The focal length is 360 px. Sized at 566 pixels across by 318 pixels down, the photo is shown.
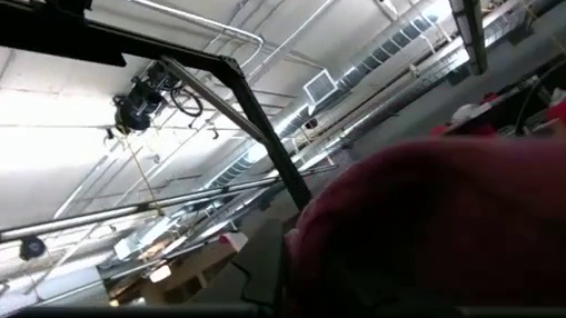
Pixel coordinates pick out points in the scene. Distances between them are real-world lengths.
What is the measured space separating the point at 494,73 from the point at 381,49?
170.3 cm

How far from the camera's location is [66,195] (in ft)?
11.321

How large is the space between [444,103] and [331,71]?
1.718m

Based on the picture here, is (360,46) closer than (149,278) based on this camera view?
Yes

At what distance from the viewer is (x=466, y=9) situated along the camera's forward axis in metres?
2.893

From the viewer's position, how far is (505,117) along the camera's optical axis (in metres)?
4.063

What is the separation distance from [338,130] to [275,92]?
54.85 inches

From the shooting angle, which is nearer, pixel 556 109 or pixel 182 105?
pixel 556 109

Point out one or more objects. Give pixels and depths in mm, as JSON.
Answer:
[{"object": "cloth", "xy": [457, 235], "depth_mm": 89}]

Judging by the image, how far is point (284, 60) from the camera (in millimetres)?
3771

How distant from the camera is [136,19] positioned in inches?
89.36

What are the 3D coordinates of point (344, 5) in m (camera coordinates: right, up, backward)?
(0.570, 1.456, -3.462)

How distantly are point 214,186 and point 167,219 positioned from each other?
2.764 feet

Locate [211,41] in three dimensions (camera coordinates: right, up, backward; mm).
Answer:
(-587, 957, -2910)

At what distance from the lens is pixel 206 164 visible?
4.728m

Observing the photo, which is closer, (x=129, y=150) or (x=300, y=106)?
(x=129, y=150)

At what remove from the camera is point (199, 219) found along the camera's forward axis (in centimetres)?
523.4

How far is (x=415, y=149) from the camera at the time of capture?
0.282 feet
